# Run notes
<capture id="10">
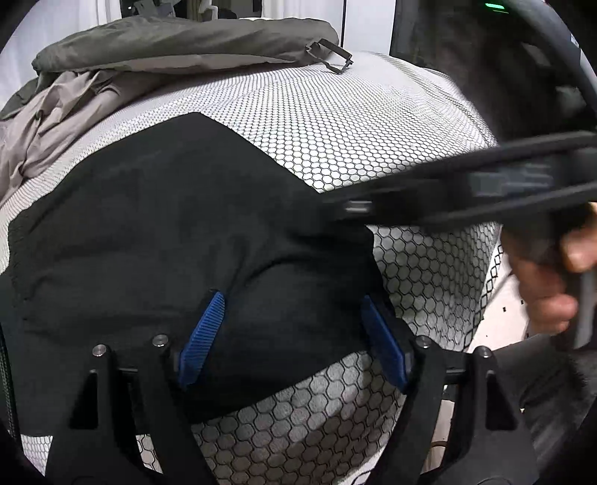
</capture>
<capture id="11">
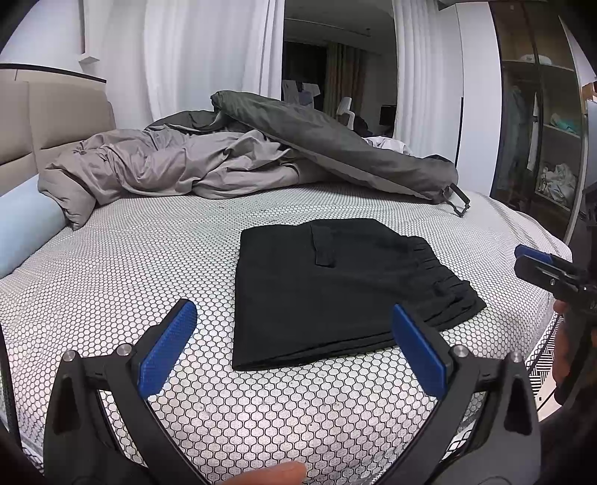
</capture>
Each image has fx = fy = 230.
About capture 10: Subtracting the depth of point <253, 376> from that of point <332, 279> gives 0.034 m.
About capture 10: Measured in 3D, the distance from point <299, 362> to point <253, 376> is 0.025 m.
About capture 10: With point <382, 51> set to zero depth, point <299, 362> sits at -1.345 m.
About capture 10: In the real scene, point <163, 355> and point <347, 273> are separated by 0.110 m, point to point.
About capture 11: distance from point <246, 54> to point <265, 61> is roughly 0.168 m
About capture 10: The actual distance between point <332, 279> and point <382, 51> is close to 2.320 m.
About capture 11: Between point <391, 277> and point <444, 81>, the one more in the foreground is point <391, 277>.
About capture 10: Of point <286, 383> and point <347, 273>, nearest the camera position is point <286, 383>.
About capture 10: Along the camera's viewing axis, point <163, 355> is 0.068 m out.
